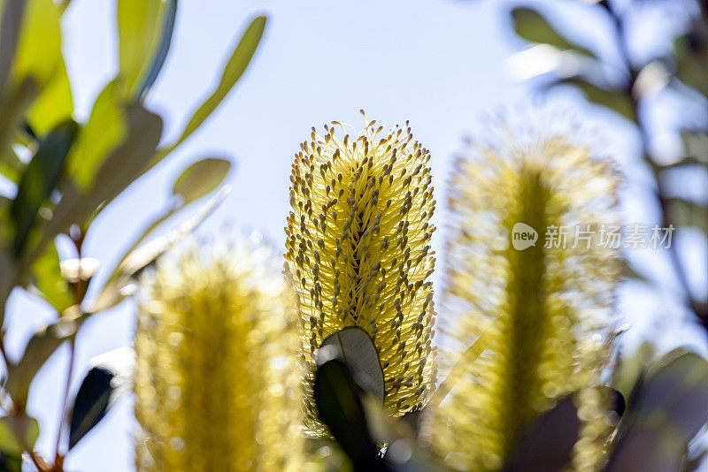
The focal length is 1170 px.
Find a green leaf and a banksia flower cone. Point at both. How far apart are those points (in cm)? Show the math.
Green leaf: at (225, 81), depth: about 43.7 cm
Banksia flower cone: at (367, 250), depth: about 46.6 cm
Difference in the image plane: about 8.3 cm
Depth difference = 46.6 - 43.7 = 2.9 cm
Distance = sqrt(difference in the image plane^2 + depth difference^2) = sqrt(8.3^2 + 2.9^2) = 8.8 cm
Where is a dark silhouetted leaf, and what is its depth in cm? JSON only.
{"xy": [40, 179], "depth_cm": 40.0}
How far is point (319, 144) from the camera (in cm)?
51.3
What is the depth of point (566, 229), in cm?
33.9
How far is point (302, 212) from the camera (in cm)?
47.1
